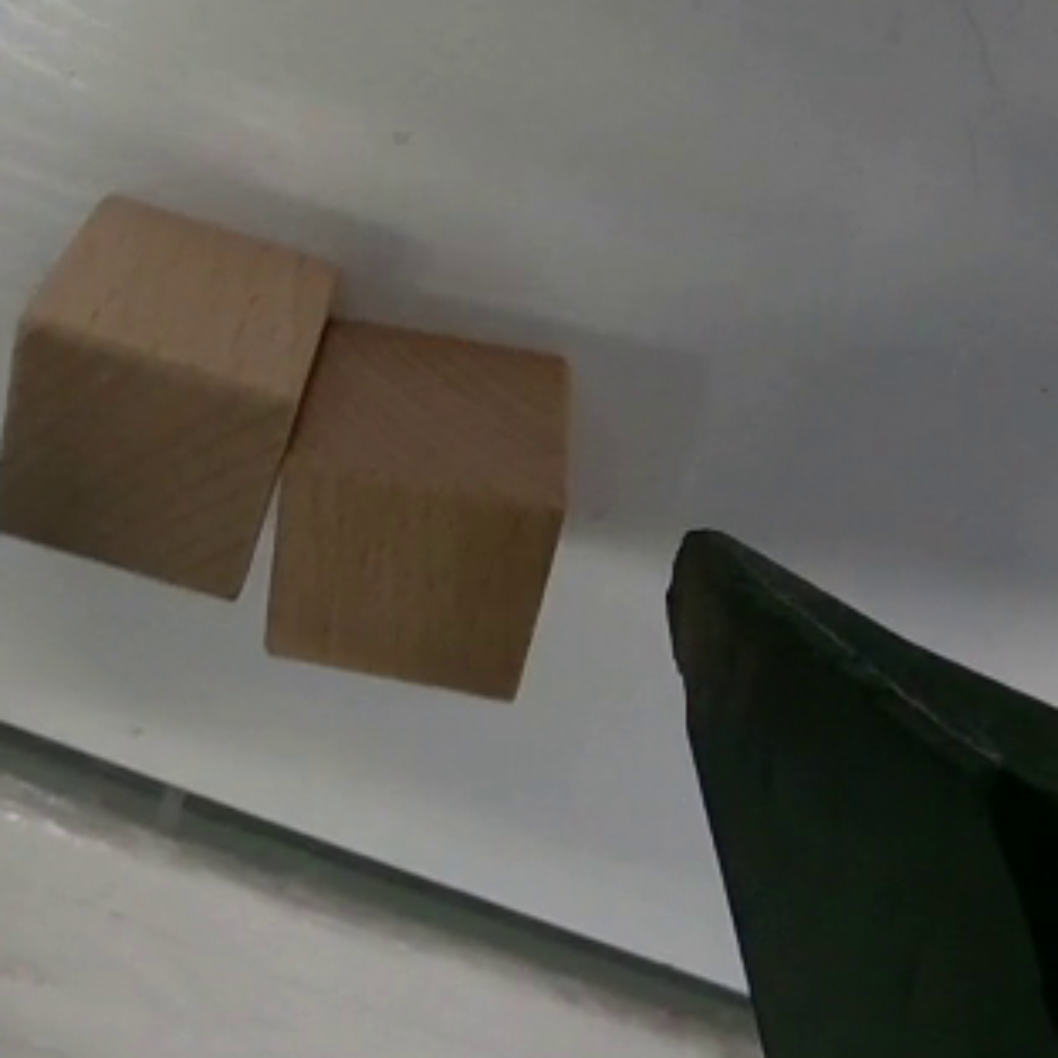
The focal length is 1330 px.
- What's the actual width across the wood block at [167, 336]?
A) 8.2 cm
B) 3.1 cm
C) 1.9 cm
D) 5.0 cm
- B)
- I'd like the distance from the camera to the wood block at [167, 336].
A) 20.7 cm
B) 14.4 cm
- B)
